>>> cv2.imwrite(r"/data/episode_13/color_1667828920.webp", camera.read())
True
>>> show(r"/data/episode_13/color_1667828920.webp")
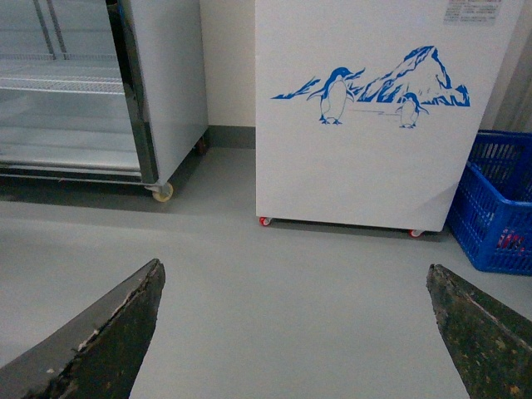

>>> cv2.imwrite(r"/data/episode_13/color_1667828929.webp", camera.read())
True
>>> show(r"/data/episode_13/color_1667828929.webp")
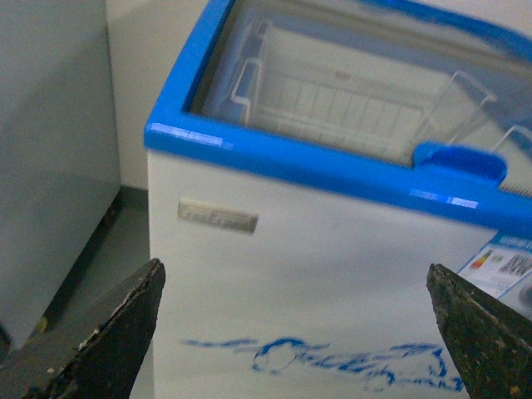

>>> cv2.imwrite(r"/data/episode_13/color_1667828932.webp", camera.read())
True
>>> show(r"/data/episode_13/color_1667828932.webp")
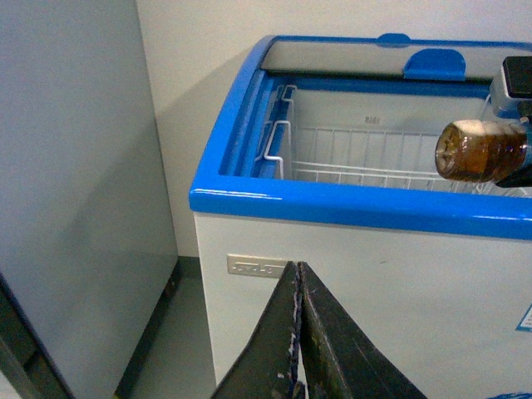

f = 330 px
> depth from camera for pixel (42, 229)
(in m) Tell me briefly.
Maybe 0.516 m.
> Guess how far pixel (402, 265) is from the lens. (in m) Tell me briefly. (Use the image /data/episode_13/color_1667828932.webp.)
Estimated at 0.292 m.
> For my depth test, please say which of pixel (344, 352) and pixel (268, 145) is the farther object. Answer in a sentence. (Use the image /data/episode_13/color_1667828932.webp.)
The more distant is pixel (268, 145).
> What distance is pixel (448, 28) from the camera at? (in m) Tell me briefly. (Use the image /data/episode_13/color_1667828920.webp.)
Around 0.635 m.
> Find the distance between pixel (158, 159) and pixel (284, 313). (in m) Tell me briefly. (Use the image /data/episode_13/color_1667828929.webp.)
Best guess: 0.233 m.
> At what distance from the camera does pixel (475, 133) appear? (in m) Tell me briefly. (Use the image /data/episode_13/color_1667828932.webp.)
Roughly 0.241 m from the viewpoint.
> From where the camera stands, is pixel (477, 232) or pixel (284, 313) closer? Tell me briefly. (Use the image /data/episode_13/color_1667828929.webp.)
Looks like pixel (477, 232).
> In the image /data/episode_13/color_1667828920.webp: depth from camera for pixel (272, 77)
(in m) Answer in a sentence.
Pixel (272, 77) sits about 0.741 m away.
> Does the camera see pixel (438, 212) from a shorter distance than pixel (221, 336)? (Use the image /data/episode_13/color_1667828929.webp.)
Yes.
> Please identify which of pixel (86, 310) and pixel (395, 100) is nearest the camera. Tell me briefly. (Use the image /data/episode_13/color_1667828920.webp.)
Pixel (86, 310).
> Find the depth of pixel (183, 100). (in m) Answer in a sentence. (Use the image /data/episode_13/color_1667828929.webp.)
It's roughly 0.264 m from the lens.
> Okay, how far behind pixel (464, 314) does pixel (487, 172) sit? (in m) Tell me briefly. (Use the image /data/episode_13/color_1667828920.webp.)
Estimated 0.922 m.
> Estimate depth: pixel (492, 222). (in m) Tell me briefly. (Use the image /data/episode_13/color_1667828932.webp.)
Looks like 0.256 m.
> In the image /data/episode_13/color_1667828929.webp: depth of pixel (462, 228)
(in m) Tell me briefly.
Roughly 0.287 m from the viewpoint.
